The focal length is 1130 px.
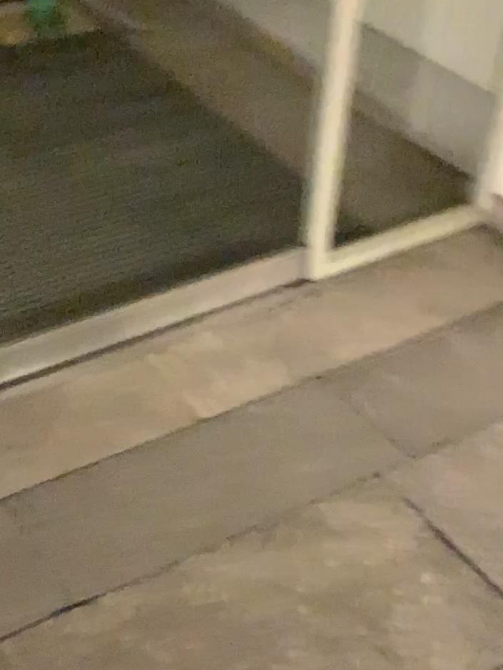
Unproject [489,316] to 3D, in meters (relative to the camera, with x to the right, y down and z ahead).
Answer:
(0.66, -0.05, 3.18)

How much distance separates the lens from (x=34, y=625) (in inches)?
87.6

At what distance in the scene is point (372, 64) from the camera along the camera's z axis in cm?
393

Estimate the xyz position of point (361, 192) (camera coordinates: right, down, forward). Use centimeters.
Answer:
(35, -45, 367)

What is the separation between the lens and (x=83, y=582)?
91.4 inches

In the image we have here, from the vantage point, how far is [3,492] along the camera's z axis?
2.52 meters

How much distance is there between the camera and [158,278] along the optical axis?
324 centimetres

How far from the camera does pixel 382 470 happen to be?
8.68 ft

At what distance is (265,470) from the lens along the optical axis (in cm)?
262

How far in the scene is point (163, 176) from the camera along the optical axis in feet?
12.2

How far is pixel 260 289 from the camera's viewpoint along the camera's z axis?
10.5 ft

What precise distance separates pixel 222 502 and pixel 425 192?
1591mm

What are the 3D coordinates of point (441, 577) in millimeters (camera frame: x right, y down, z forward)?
(405, 517, 2390)
